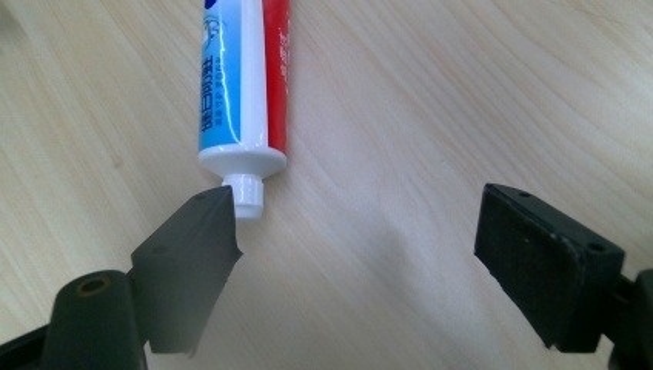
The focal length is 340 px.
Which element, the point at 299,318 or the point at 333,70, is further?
the point at 333,70

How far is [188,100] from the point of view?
0.176 meters

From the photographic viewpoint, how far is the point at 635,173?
16.7 cm

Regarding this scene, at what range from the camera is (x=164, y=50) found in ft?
0.600

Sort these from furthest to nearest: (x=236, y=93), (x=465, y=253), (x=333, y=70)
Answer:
(x=333, y=70), (x=465, y=253), (x=236, y=93)

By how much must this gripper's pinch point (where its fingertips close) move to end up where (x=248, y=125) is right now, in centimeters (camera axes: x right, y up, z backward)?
(-4.0, 3.0, -2.1)

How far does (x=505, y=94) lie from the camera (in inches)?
6.94

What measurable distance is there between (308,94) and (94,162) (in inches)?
4.50

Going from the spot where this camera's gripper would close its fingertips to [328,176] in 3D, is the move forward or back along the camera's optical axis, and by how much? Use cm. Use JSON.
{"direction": "forward", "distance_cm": 5.4}

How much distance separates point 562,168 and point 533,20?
8.6 centimetres

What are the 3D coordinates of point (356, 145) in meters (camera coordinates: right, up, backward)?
(0.015, 0.020, -0.170)

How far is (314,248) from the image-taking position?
0.159 metres

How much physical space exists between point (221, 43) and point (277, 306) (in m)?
0.117

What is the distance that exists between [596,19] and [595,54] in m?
0.023

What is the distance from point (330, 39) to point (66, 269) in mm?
175

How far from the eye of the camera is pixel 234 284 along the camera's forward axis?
15.5 cm

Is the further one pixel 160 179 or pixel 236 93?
pixel 160 179

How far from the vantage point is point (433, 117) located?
173 mm

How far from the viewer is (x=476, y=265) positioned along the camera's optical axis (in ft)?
0.514

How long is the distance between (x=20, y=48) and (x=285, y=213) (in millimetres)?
175

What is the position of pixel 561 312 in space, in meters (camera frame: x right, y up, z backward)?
(0.049, -0.027, -0.069)

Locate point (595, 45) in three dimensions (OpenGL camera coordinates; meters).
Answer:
(0.148, 0.077, -0.183)

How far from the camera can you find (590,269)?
0.208 feet

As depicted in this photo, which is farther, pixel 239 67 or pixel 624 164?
pixel 624 164

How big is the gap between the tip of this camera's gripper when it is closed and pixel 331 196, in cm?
5.2

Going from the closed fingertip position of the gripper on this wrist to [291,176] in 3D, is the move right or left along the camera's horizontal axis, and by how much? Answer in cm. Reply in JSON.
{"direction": "left", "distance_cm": 2.6}

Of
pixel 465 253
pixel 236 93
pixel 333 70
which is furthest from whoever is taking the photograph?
pixel 333 70
